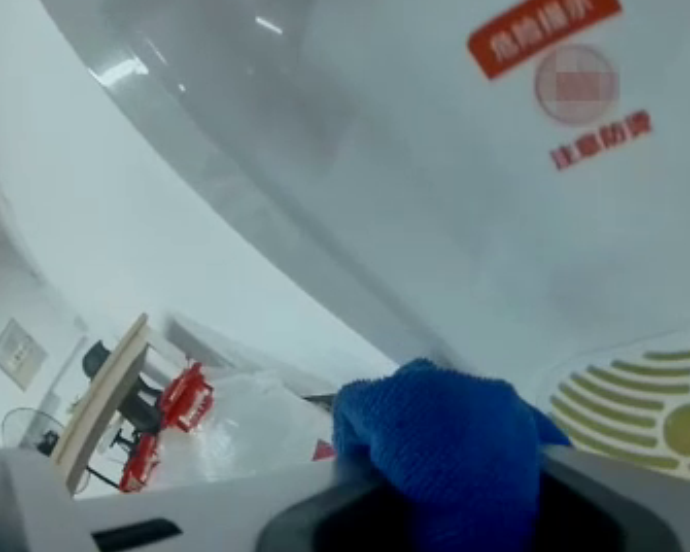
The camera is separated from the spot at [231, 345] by 1.10 meters.
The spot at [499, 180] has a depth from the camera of 0.08 meters.
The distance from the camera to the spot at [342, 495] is 0.07 meters.
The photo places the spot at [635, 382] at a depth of 0.08 meters.
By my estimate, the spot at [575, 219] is 0.07 meters from the camera.
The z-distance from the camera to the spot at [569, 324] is 0.10 meters.
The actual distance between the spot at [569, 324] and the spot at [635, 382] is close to 0.04 meters.
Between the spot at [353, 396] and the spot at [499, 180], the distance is 0.08 meters.
